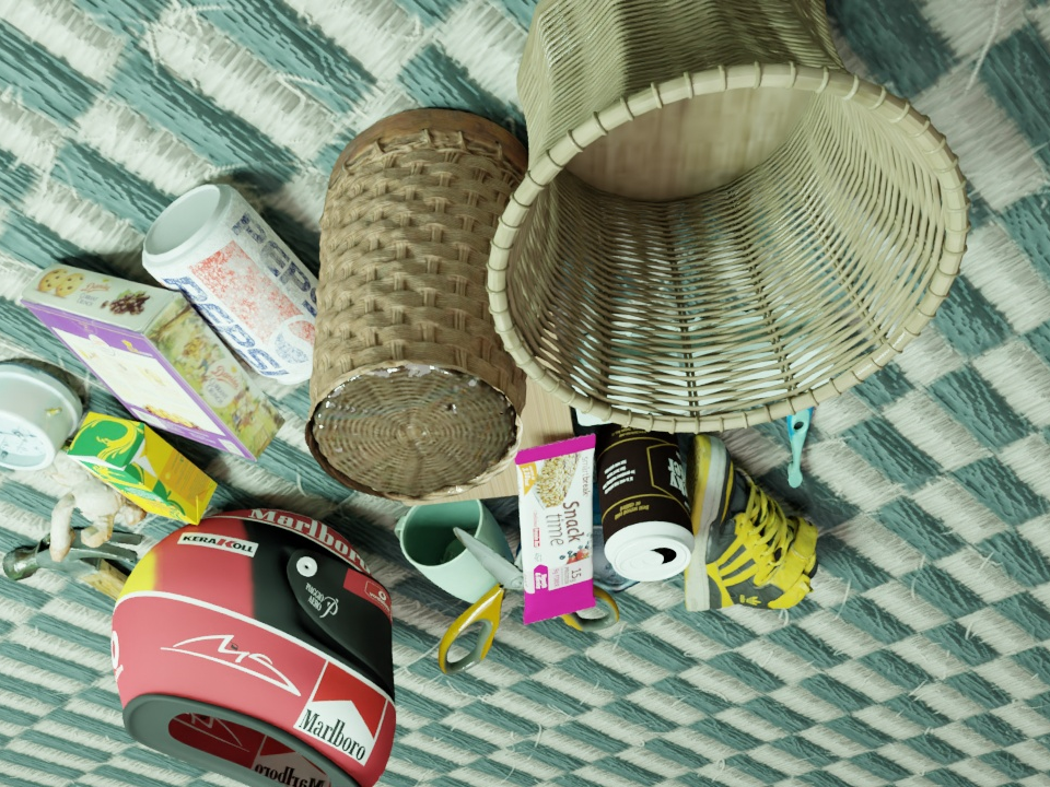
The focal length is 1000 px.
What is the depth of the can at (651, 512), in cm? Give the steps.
Endpoints: (635, 428), (651, 581)
True span ≈ 12.6 cm
Apparent span = sqrt((651 - 635)^2 + (581 - 428)^2) = 154 px
Depth = focal length * true span / apparent span = 1000 * 12.6 / 154 = 81.8 cm
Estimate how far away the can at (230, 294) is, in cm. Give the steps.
Endpoints: (149, 227), (310, 376)
True span ≈ 15.1 cm
Apparent span = sqrt((310 - 149)^2 + (376 - 227)^2) = 219 px
Depth = focal length * true span / apparent span = 1000 * 15.1 / 219 = 68.9 cm
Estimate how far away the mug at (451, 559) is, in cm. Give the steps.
Endpoints: (412, 506), (492, 586)
True span ≈ 10.6 cm
Apparent span = sqrt((492 - 412)^2 + (586 - 506)^2) = 113 px
Depth = focal length * true span / apparent span = 1000 * 10.6 / 113 = 93.8 cm
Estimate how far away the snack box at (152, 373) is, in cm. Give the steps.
Endpoints: (56, 264), (253, 458)
True span ≈ 19.9 cm
Apparent span = sqrt((253 - 56)^2 + (458 - 264)^2) = 276 px
Depth = focal length * true span / apparent span = 1000 * 19.9 / 276 = 72.1 cm
